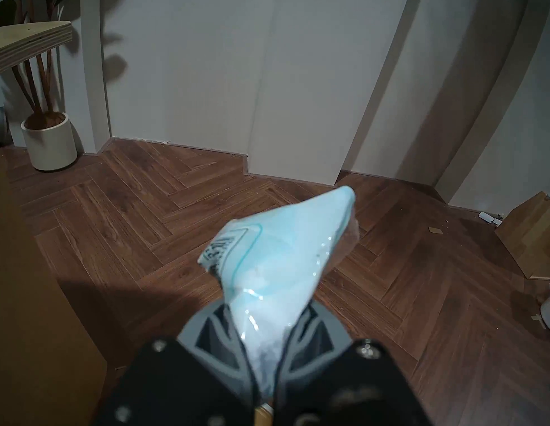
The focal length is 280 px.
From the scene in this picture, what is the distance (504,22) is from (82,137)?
228.0cm

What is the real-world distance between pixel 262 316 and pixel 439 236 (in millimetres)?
1576

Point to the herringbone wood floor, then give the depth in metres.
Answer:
(149, 219), 1.047 metres

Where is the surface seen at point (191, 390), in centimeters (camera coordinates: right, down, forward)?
(-2.0, 4.2, 6.0)

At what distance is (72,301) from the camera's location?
2.384ft

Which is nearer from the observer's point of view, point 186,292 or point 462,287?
point 186,292

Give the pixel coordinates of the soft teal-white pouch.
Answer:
[278, 258]

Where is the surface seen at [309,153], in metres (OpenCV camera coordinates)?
(0.181, -0.306, 1.410)

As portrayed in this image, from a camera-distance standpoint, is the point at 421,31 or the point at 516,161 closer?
the point at 421,31

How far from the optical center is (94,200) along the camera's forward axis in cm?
105.9

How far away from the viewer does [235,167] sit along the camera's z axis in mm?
1476

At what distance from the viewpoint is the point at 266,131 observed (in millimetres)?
1318

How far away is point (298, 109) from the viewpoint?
125.7 centimetres

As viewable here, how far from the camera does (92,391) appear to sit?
0.529 metres

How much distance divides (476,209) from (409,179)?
0.500m

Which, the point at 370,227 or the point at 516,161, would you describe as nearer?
the point at 370,227

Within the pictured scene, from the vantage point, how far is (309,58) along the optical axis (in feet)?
3.652

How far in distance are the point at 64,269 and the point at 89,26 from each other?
103.1 cm

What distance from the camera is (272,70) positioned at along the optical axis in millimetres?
1138
